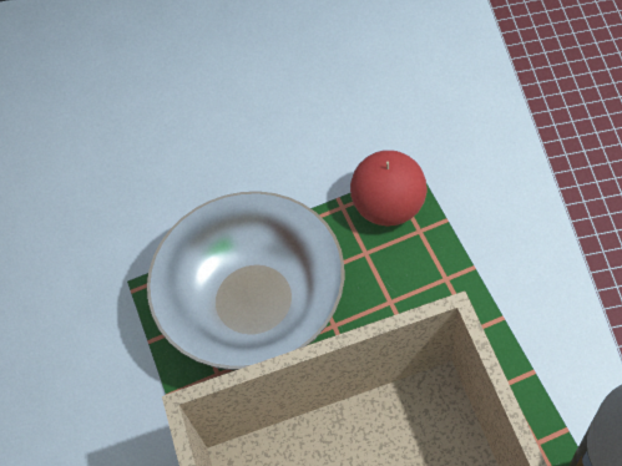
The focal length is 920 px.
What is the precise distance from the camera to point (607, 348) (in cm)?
85.1

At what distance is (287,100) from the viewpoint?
1.030 m

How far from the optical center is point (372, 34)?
1067mm

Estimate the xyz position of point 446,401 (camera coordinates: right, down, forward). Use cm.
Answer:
(12.3, 15.3, 83.6)

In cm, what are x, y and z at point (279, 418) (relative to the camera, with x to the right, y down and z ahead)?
(-2.8, 16.6, 83.2)

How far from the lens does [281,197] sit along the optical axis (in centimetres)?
90.0

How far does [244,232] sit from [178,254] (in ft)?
0.229

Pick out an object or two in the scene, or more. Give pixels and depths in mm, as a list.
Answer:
- bowl (246, 279): 916 mm

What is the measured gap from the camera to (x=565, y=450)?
0.807 metres

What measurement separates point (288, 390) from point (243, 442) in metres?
0.086

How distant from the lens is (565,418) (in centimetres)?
82.3

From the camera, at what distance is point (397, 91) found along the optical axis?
1.022m

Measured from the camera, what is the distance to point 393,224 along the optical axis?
2.982 ft

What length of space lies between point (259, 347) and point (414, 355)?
0.153 m
